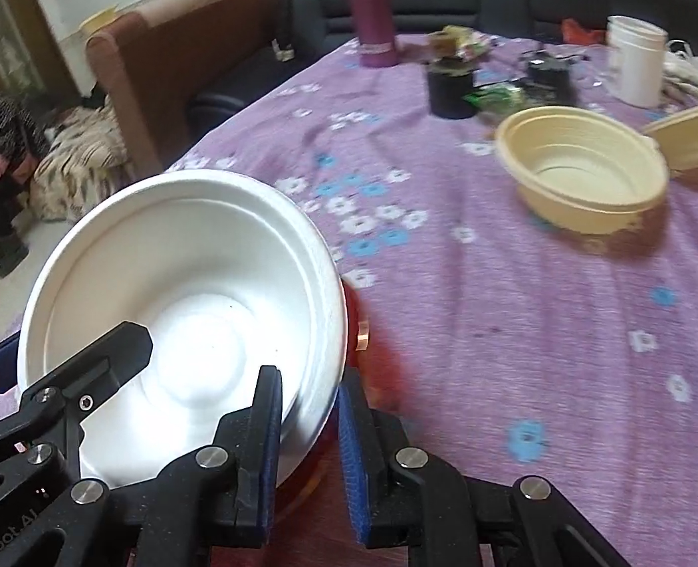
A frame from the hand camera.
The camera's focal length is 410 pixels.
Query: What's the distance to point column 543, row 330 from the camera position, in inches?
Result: 9.1 in.
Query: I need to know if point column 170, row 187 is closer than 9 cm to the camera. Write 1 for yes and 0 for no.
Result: 0
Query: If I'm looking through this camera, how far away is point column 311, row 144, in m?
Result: Estimated at 0.408 m.
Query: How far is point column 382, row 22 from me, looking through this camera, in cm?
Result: Roughly 52.5 cm from the viewpoint.
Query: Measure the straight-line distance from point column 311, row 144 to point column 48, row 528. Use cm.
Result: It comes to 40.7 cm.
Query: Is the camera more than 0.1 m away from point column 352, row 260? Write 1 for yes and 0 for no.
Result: 1
